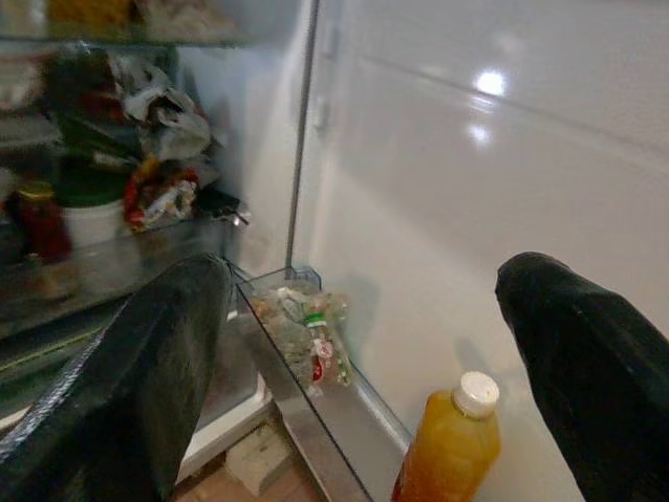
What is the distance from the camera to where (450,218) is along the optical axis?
369mm

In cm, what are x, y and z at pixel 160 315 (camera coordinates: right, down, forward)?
(-2.8, 1.0, 6.8)

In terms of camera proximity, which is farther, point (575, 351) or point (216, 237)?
point (216, 237)

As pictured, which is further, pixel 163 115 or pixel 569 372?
pixel 163 115

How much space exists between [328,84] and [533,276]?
0.44m

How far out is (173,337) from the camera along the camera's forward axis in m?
0.07

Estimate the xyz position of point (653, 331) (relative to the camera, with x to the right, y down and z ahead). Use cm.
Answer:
(4.9, 1.2, 6.5)

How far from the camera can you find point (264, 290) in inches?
21.33

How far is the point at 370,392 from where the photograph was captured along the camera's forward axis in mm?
508

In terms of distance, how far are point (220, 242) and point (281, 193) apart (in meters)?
0.20

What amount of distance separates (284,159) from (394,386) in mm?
325

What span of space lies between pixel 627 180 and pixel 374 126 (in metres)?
0.24

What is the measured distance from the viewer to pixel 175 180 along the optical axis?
0.65 m

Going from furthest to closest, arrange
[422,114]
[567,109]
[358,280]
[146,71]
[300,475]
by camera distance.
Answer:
[300,475], [146,71], [358,280], [422,114], [567,109]

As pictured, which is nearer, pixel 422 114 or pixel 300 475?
pixel 422 114

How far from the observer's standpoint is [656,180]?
0.24 meters

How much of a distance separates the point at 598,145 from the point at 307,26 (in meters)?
0.35

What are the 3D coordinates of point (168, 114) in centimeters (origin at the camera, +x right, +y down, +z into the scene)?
(-24.3, -19.9, 61.6)

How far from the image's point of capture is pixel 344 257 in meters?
0.52

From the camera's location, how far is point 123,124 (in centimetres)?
63.9

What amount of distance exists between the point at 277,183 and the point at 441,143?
30.0cm

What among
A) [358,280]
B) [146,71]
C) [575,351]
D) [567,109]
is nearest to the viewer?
[575,351]

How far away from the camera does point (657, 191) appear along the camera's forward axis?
0.786 ft
